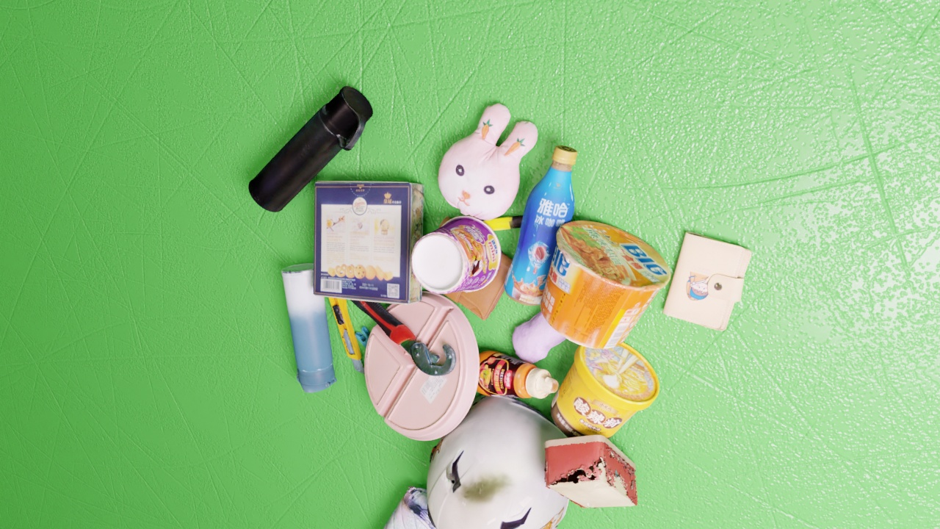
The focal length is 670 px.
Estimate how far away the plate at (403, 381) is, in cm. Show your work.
Opposite edges: (424, 293), (423, 440)
True size across the view: about 22.7 cm
Size in pixels = sqrt((424 - 423)^2 + (440 - 293)^2) = 147 px
Depth = focal length * true size / size in pixels = 670 * 22.7 / 147 = 103.5 cm
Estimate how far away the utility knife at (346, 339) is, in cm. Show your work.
Opposite edges: (337, 298), (359, 372)
True size across the view: about 13.1 cm
Size in pixels = sqrt((359 - 337)^2 + (372 - 298)^2) = 77 px
Depth = focal length * true size / size in pixels = 670 * 13.1 / 77 = 114.0 cm
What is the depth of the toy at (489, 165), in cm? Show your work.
Opposite edges: (522, 121), (463, 215)
True size across the view: about 15.5 cm
Size in pixels = sqrt((522 - 463)^2 + (215 - 121)^2) = 111 px
Depth = focal length * true size / size in pixels = 670 * 15.5 / 111 = 93.6 cm
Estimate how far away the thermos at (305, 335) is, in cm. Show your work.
Opposite edges: (300, 264), (319, 391)
True size across the view: about 21.8 cm
Size in pixels = sqrt((319 - 300)^2 + (391 - 264)^2) = 128 px
Depth = focal length * true size / size in pixels = 670 * 21.8 / 128 = 114.1 cm
